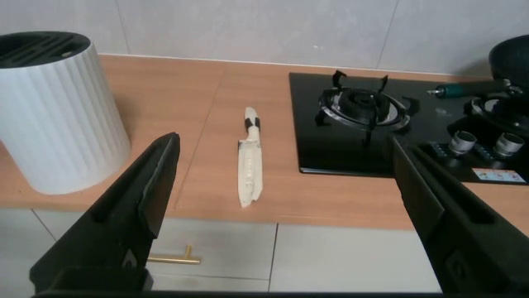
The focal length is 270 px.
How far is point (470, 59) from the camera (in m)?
0.85
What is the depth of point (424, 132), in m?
0.56
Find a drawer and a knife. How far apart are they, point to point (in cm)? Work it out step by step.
Drawer: at (241, 240), depth ≈ 49.5 cm
Knife: at (250, 156), depth ≈ 45.5 cm
Offset across the image ≈ 15.7 cm
Depth offset = 49.5 − 45.5 = 4.0 cm
Distance = √(offset across the image² + depth offset²) = √(15.7² + 4.0²) = 16.2 cm
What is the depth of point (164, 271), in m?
0.58
